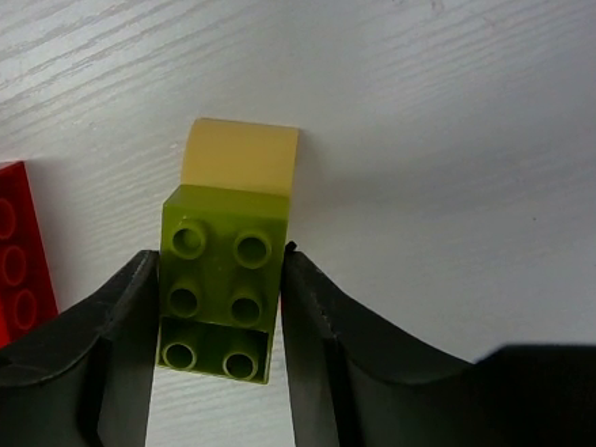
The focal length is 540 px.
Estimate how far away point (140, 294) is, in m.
0.11
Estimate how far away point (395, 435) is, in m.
0.05
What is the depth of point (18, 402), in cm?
4.8
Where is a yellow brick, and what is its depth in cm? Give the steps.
Position in the image: (242, 156)
Endpoints: (185, 149), (297, 164)
Apparent size = √((297 - 185)² + (164 - 149)²) = 113 px
True size ≈ 3.3 cm
Distance from the camera = focal length × true size / apparent size = 540 × 3.3 / 113 = 15.8 cm
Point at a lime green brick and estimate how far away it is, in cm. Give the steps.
Position in the image: (221, 285)
Endpoints: (205, 373), (228, 191)
Apparent size = √((228 - 205)² + (373 - 191)²) = 183 px
True size ≈ 4.9 cm
Distance from the camera = focal length × true size / apparent size = 540 × 4.9 / 183 = 14.5 cm
